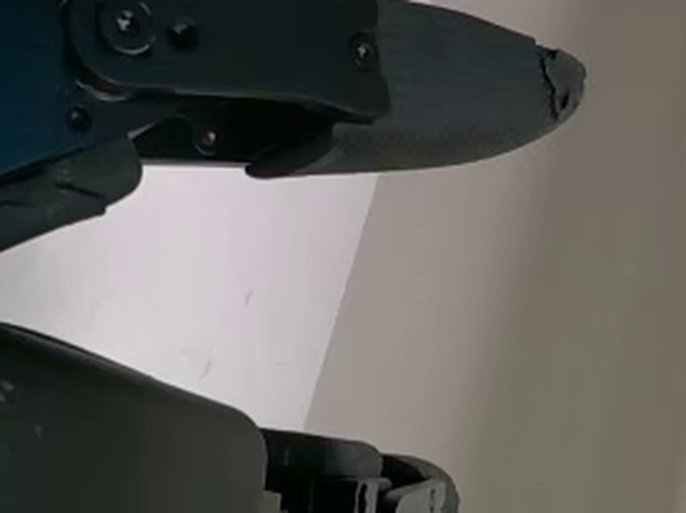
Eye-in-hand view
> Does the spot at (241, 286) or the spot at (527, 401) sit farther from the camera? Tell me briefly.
The spot at (527, 401) is farther.
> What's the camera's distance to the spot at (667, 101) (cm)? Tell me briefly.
It's 82.3 cm away.
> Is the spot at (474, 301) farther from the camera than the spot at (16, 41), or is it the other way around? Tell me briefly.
The spot at (474, 301) is deeper.
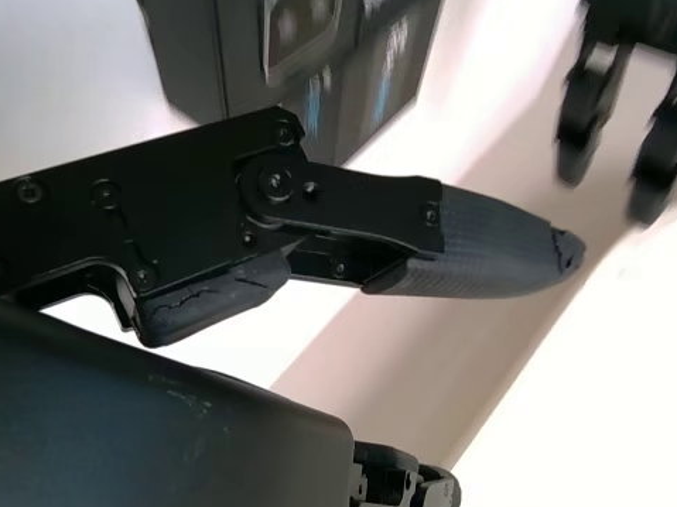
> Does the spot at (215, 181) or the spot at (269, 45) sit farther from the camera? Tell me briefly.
The spot at (269, 45) is farther.
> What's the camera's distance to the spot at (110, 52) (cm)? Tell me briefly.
It's 19.8 cm away.
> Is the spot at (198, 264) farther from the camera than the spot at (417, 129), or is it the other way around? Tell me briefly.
The spot at (417, 129) is deeper.
